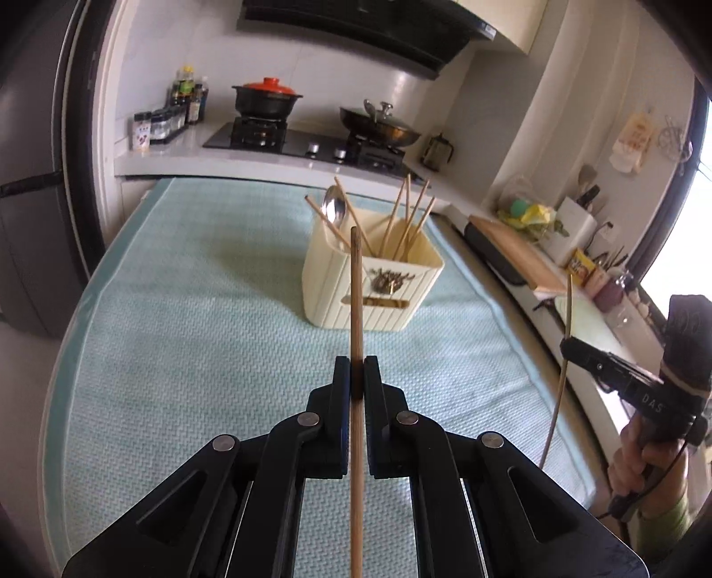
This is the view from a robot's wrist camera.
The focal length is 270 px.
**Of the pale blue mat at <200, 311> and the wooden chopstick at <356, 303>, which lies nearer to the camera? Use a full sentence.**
In the comparison between the pale blue mat at <200, 311> and the wooden chopstick at <356, 303>, the closer to the camera is the wooden chopstick.

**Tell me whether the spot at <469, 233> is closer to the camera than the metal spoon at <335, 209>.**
No.

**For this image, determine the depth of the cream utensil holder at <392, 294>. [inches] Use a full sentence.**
The cream utensil holder at <392, 294> is at a depth of 13.5 in.

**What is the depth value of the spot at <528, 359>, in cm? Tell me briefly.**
The depth of the spot at <528, 359> is 46.0 cm.

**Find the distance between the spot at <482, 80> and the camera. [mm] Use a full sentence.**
Relative to the camera, the spot at <482, 80> sits at a depth of 870 mm.

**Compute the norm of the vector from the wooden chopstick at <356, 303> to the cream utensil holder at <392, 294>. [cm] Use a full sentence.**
The Euclidean distance from the wooden chopstick at <356, 303> to the cream utensil holder at <392, 294> measures 20.6 cm.

